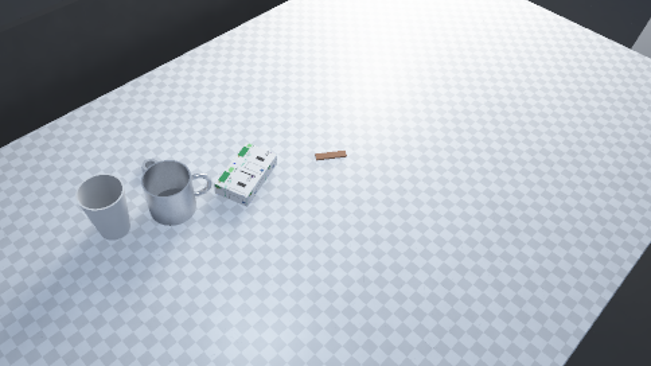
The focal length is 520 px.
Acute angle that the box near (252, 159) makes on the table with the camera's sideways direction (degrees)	66
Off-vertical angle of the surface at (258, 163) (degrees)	89
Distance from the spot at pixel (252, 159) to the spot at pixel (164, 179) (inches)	7
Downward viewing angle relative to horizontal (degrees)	51
